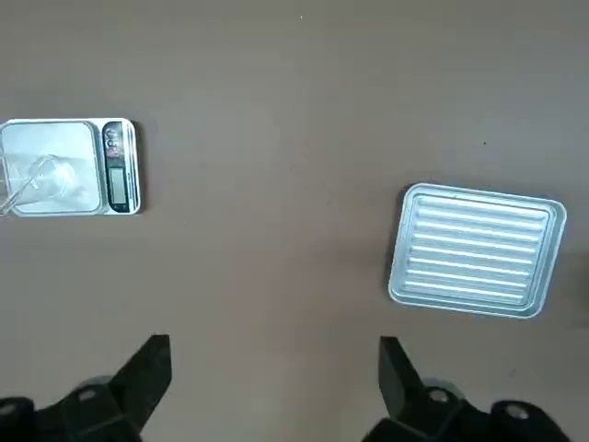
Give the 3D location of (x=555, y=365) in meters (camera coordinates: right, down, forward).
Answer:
(0.449, 0.241, 0.612)

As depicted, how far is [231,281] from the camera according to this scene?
1.968ft

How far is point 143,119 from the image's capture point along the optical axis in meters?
0.554

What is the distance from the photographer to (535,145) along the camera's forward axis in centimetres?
54.8

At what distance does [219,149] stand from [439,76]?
13.85 inches

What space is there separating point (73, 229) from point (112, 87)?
0.788 feet

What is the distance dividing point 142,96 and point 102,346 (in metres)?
0.435

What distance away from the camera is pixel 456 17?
1.693 ft

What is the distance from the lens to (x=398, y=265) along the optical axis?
0.581 meters

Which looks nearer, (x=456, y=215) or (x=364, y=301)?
(x=456, y=215)

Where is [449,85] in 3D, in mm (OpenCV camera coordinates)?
(231, -212, 534)

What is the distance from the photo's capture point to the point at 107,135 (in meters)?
0.538

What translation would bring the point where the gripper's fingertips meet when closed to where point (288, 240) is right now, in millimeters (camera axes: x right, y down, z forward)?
(-4, -27, 429)

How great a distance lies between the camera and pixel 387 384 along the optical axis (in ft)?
0.407

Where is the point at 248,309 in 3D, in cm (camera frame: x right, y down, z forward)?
(-8.0, 14.3, 60.8)

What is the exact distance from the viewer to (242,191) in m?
0.572

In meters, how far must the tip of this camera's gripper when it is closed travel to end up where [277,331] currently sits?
0.478

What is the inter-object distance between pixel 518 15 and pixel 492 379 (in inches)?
23.05

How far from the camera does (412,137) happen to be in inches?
21.64

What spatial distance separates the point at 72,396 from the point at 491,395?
28.10 inches

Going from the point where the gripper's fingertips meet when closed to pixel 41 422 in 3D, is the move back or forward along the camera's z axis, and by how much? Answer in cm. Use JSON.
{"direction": "back", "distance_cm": 6.2}

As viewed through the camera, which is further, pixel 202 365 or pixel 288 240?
pixel 202 365

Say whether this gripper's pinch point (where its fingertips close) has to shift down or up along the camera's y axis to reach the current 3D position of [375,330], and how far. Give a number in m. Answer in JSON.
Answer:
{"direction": "down", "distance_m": 0.127}

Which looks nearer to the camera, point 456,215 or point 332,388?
point 456,215

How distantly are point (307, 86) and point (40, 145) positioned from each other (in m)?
0.415
